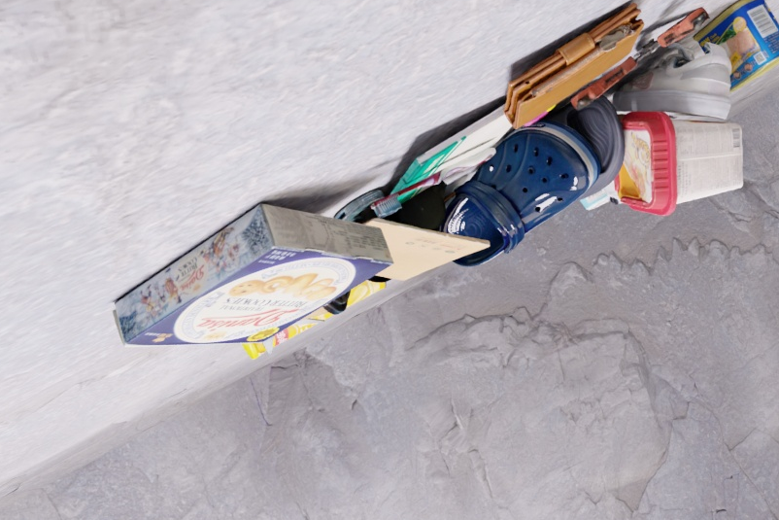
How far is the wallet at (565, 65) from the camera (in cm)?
78.6
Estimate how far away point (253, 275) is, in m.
0.793
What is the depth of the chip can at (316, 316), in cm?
125.4
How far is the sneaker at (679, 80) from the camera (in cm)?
109.8
